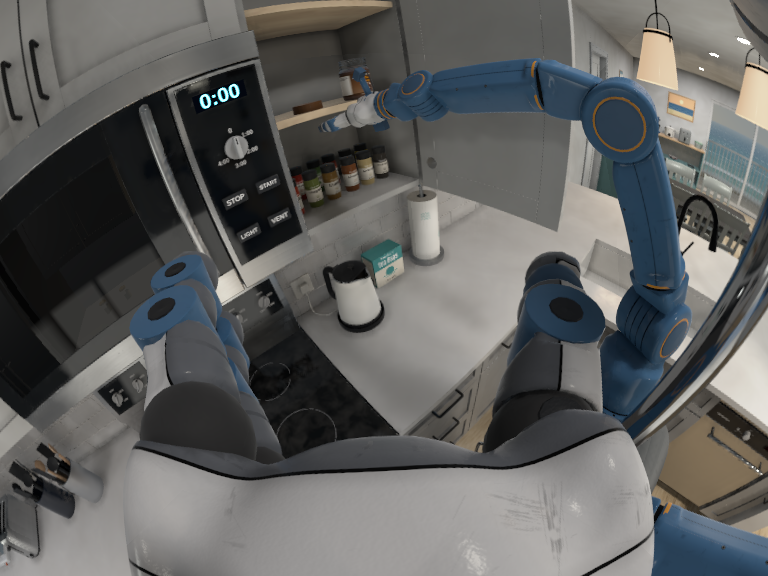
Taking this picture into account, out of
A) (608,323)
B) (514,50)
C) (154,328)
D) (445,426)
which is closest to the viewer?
(154,328)

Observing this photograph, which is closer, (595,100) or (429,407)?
(595,100)

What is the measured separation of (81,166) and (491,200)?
839mm

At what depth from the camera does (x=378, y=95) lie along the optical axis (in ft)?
1.53

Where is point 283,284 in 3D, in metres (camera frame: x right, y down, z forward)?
(-0.373, -0.013, 1.067)

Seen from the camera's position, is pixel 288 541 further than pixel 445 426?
No

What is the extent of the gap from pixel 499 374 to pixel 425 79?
1.30m

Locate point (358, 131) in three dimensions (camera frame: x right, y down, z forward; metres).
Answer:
(-0.090, -0.551, 0.952)

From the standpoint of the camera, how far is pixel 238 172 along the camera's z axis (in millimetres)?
442

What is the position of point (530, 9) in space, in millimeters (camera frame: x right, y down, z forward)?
(268, -509, 328)

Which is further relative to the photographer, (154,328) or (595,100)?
(595,100)

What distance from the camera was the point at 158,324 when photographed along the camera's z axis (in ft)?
0.20

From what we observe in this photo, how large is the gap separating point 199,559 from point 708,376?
380mm

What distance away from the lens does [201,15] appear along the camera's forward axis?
12.00 inches

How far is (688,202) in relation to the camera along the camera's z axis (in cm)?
82.3

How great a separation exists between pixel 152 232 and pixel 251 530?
526mm

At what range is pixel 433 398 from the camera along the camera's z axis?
2.711 feet

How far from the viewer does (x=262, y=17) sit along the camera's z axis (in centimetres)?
40.6

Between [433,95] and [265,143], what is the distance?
291mm

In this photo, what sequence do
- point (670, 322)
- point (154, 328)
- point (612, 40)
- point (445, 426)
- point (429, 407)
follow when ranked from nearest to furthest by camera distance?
point (154, 328) → point (670, 322) → point (429, 407) → point (445, 426) → point (612, 40)

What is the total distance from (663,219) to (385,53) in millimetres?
779

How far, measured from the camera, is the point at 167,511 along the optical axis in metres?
0.03

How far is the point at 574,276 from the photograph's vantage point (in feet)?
0.30
